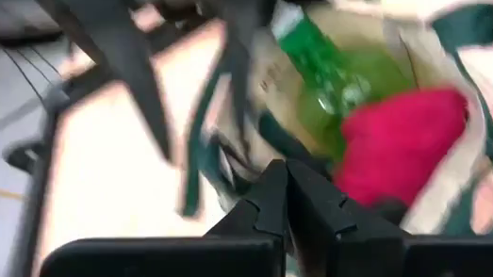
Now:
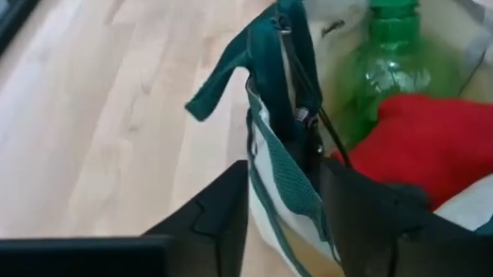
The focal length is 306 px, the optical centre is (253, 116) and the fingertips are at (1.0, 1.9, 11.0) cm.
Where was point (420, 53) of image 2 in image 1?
[349, 65]
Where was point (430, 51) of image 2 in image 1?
[356, 60]
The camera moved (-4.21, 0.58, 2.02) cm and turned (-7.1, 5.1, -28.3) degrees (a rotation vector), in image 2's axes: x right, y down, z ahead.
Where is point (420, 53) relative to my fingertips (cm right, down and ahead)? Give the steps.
Same point in image 1: (349, 65)
Lens distortion: small
Corrected for the turn = (349, 65) rotated by (7.1, -5.1, 28.3) degrees = (344, 74)
Shift in x = 344 - 420 = -76 px
Pixels from centre = 344 - 253 = 91 px
Depth = (focal length × move right - pixels from centre × move ahead) / shift = (306 × (-4.21) - 91 × 2.02) / (-76) = (-1288.26 - 183.82) / (-76) = -1472.08 / (-76) = 19.4 cm
Right of the camera ≈ 10.8 cm
Down from the camera ≈ -4.0 cm
Offset = (right, down, depth) - fingertips = (10.8, -4.0, 19.4) - (1.0, 1.9, 11.0) = (9.8, -5.9, 8.4) cm
Is that point where the fingertips would close? no
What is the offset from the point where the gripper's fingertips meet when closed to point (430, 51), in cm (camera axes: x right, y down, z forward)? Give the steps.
Same point in image 1: (356, 60)
Lens distortion: small
Corrected for the turn = (356, 60) rotated by (7.1, -5.1, 28.3) degrees = (352, 73)
Shift in x = 352 - 430 = -78 px
Pixels from centre = 352 - 253 = 99 px
Depth = (focal length × move right - pixels from centre × move ahead) / shift = (306 × (-4.21) - 99 × 2.02) / (-78) = (-1288.26 - 199.98) / (-78) = -1488.24 / (-78) = 19.1 cm
Right of the camera ≈ 11.2 cm
Down from the camera ≈ -4.1 cm
Offset = (right, down, depth) - fingertips = (11.2, -4.1, 19.1) - (1.0, 1.9, 11.0) = (10.2, -6.0, 8.1) cm
Is that point where the fingertips would close? no
